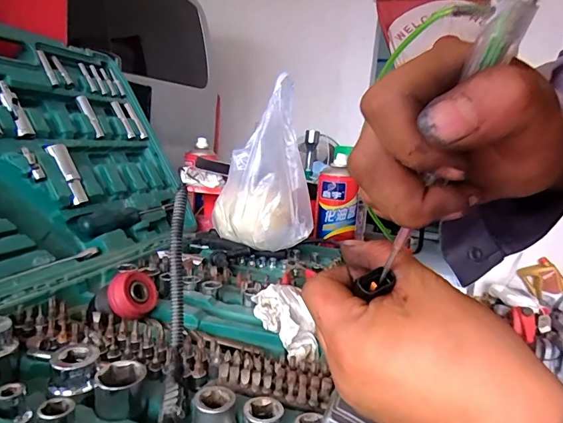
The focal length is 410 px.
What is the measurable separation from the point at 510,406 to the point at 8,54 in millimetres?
587

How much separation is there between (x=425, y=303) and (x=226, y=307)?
247 mm

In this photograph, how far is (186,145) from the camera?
98.11 inches

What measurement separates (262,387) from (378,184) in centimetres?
17.3

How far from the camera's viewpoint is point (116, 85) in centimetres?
66.1

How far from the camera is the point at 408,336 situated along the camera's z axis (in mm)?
185

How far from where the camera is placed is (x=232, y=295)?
0.441 metres

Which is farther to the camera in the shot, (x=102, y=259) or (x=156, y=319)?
(x=102, y=259)

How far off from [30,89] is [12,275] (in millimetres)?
243

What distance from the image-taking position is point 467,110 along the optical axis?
0.479 feet

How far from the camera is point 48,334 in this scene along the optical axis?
0.332 m

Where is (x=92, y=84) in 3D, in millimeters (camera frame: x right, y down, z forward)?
(-276, -186, 600)

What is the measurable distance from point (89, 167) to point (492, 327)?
0.507 meters

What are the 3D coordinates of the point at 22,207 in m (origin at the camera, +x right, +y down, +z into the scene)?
(-0.276, -0.004, 0.436)

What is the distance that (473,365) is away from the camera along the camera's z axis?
17.7 centimetres

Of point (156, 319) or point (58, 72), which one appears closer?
point (156, 319)

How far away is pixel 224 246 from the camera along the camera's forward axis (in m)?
0.579

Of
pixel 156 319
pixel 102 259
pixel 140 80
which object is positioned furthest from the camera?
pixel 140 80

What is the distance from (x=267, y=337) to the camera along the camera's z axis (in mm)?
364

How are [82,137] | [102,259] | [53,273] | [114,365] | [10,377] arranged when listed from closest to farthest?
[114,365], [10,377], [53,273], [102,259], [82,137]

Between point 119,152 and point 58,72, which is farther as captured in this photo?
point 119,152

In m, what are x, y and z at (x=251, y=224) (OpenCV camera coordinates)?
(-0.035, 0.015, 0.487)

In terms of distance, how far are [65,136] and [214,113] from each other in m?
2.220
